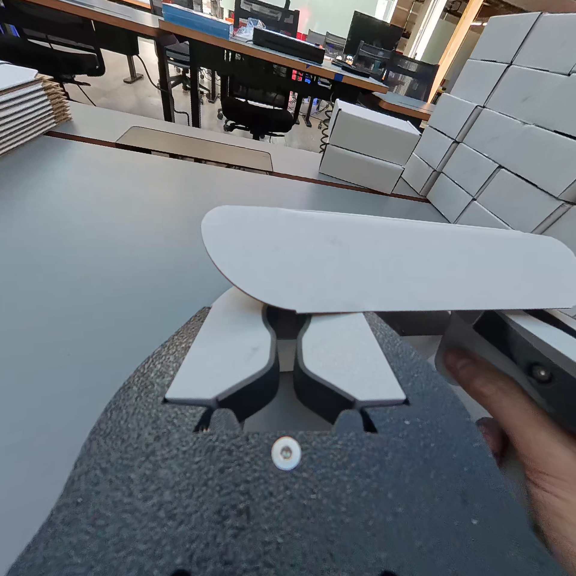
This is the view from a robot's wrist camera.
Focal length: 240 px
The point at (260,100) or the point at (85,98), which one's closer? Format: JSON
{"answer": "point at (260,100)"}
The point at (112,101) or the point at (262,85), which one's closer? Format: JSON
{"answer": "point at (262,85)"}
The point at (359,272) or the point at (475,502), which one's closer? Format: JSON
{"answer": "point at (475,502)"}
Please tell me the depth of the point at (340,242) as seen from the camera. Report lengths in feet. Format: JSON
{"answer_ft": 0.3}
